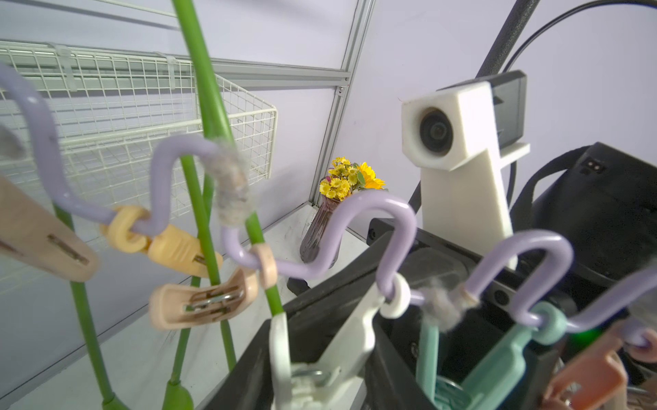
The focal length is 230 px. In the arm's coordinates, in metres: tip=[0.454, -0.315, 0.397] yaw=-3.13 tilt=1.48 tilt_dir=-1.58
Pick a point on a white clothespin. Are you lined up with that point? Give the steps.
White clothespin: at (355, 337)
Spot straight below the gripper: (323, 332)
Offset right in the picture ≈ 0.008 m
Offset up in the picture ≈ -0.010 m
Picture right, in the arm's axes = (cos(yaw), sin(yaw)) = (cos(-3.13), sin(-3.13)) = (-1.000, -0.012)
Picture up, in the arm's axes = (-sin(yaw), cos(yaw)) = (0.012, -1.000)
Move = offset right × picture right + offset up × picture up = 0.008 × (-1.000, -0.012) + (-0.010) × (0.012, -1.000) = (-0.008, 0.010) m
Target = tip + move = (0.454, -0.315) + (-0.008, 0.010) = (0.446, -0.305) m
Distance to move = √((-0.008)² + 0.010²) = 0.013 m
Lined up (within 0.02 m)? 0.013 < 0.02, so yes
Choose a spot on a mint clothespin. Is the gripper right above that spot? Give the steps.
Mint clothespin: at (497, 361)
Spot straight below the gripper: (323, 332)
Offset right in the picture ≈ 0.069 m
Offset up in the picture ≈ -0.009 m
Picture right, in the arm's axes = (cos(yaw), sin(yaw)) = (cos(-3.13), sin(-3.13)) = (-1.000, -0.012)
Picture up, in the arm's axes = (-sin(yaw), cos(yaw)) = (0.012, -1.000)
Move = offset right × picture right + offset up × picture up = 0.069 × (-1.000, -0.012) + (-0.009) × (0.012, -1.000) = (-0.069, 0.008) m
Target = tip + move = (0.454, -0.315) + (-0.069, 0.008) = (0.385, -0.307) m
Distance to move = √((-0.069)² + 0.008²) = 0.069 m
Lined up (within 0.02 m)? 0.069 ≥ 0.02, so no
